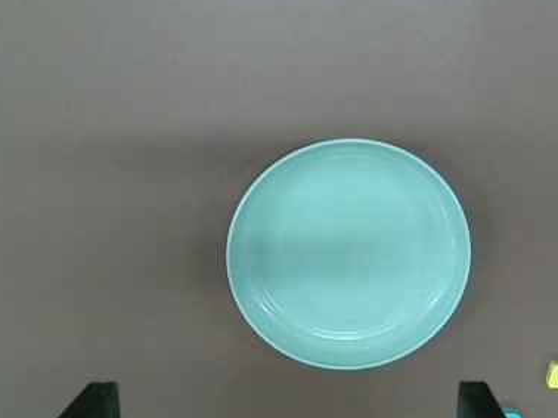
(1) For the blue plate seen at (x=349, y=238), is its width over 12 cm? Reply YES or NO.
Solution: YES
